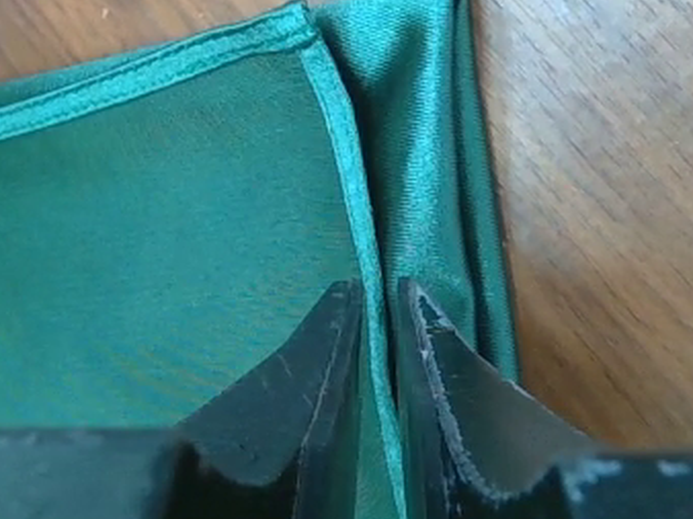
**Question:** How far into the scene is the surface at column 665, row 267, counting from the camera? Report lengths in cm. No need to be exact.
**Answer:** Approximately 15 centimeters

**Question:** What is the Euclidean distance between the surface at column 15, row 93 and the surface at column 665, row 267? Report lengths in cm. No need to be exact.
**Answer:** Approximately 16 centimeters

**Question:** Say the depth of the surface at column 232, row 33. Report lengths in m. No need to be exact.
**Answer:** Approximately 0.18 meters

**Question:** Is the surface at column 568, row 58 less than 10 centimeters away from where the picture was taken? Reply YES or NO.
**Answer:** NO

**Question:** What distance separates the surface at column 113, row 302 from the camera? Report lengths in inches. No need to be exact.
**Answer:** Approximately 8 inches

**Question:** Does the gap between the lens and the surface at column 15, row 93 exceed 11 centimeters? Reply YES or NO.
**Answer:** YES

